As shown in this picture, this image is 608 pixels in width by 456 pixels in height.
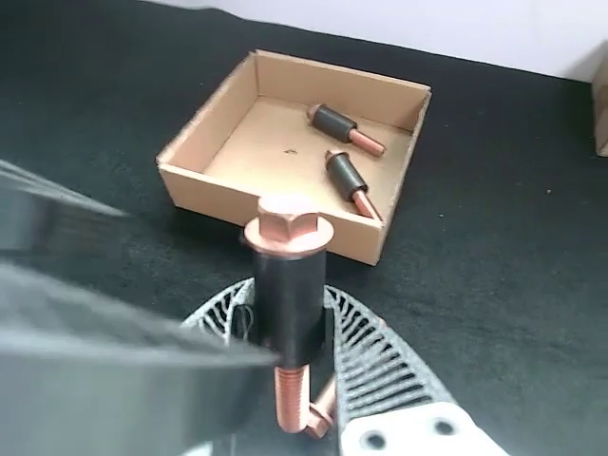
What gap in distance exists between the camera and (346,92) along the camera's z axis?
1.192ft

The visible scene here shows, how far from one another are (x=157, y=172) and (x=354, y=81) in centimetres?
17.7

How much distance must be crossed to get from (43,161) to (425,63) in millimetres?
370

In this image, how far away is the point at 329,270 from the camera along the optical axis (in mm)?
291

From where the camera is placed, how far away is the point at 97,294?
28.6 centimetres

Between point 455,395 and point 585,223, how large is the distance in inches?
6.55

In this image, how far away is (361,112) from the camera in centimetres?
37.2

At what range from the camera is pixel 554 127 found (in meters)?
0.37

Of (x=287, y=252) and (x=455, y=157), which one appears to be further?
(x=455, y=157)

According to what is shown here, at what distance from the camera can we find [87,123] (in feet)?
1.28

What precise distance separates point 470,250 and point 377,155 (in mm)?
102

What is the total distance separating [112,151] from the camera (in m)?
0.37

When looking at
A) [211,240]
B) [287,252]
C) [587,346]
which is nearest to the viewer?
[287,252]

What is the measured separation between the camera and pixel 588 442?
0.719 ft

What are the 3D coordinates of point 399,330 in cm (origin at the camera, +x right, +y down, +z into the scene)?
(6.1, 6.6, 26.3)

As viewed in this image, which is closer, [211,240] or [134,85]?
[211,240]

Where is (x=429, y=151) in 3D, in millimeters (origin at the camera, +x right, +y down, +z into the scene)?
(109, -59, 362)

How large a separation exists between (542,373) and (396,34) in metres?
0.34

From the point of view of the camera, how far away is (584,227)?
30.5 cm

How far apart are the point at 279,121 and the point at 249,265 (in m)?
0.14

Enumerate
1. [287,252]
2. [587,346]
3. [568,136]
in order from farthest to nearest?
[568,136]
[587,346]
[287,252]

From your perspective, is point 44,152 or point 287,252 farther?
point 44,152

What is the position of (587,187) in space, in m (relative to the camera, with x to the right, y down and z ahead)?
(0.219, -0.026, 0.329)
